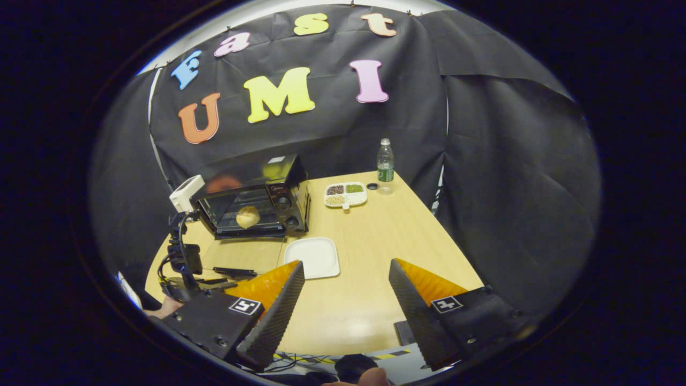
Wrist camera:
Prompt: Let me know the depth of the surface at [399, 88]. Report lengths in cm. Leave out the unit.
Response: 68.3

Prompt: Which is farther out, the surface at [437, 210] or the surface at [413, 219]?
Response: surface at [437, 210]

Prompt: From the viewpoint of this shot, is the surface at [358, 158] under 41 centimetres away?
Response: no

